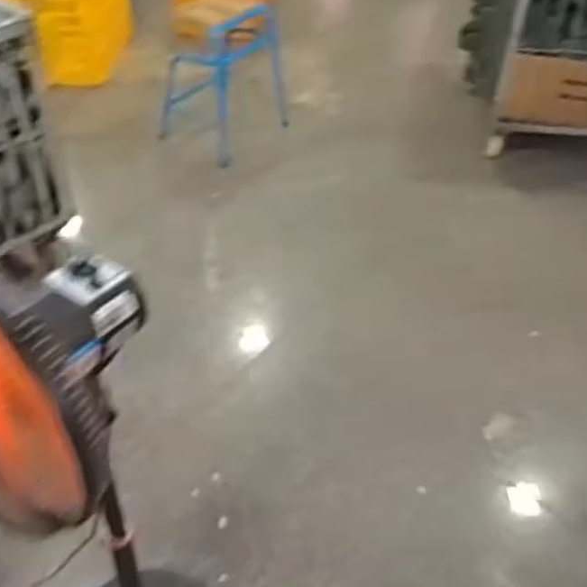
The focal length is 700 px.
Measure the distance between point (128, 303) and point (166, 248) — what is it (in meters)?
1.849

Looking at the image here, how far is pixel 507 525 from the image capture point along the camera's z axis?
167.9 centimetres

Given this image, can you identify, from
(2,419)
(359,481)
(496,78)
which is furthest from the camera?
(496,78)

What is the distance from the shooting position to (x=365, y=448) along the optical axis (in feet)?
5.870

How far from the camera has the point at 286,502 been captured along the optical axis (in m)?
1.618

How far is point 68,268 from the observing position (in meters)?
0.730

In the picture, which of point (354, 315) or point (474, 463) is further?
point (354, 315)

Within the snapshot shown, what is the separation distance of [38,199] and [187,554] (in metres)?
1.132

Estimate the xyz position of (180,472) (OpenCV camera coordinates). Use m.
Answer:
(-0.301, 0.476, 1.839)

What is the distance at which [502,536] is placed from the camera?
5.435 ft

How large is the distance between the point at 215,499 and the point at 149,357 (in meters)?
0.453

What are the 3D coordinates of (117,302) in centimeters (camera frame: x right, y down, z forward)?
(-18.3, 1.0, 72.0)

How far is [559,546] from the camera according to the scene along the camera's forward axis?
161.3 cm

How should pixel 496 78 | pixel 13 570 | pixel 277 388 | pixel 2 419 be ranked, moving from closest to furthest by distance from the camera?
pixel 2 419 < pixel 13 570 < pixel 277 388 < pixel 496 78

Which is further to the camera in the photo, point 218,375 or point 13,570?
point 218,375

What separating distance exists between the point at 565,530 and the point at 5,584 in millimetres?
1271

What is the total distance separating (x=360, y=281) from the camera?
6.524ft

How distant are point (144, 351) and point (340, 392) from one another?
1.783 ft

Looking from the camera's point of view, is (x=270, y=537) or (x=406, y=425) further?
(x=406, y=425)

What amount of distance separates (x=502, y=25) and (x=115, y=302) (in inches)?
92.19

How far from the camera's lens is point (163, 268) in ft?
8.322

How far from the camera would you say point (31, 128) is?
1.910m

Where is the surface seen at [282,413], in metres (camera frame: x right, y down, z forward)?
(-0.031, 0.327, 1.899)
